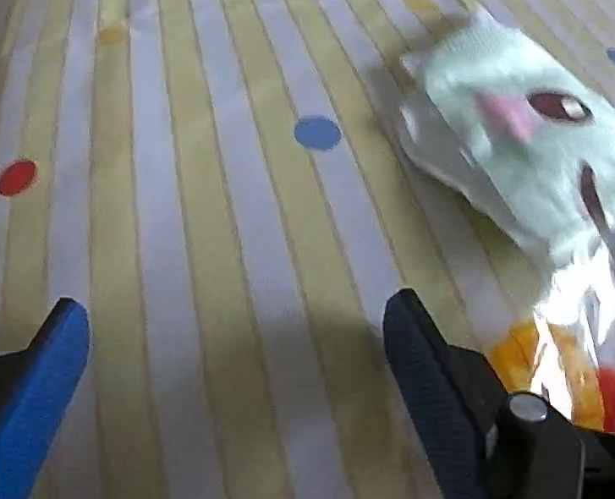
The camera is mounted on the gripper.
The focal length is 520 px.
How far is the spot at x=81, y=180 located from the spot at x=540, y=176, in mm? Roughly 138 mm
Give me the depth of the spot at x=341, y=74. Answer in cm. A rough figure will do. Roughly 18 cm
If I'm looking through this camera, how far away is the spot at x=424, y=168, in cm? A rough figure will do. Roughly 15 cm
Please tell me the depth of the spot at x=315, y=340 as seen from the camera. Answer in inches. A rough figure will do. Roughly 5 in
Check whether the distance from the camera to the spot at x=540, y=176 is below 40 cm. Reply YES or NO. YES
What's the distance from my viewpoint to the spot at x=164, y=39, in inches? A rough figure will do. Roughly 7 in
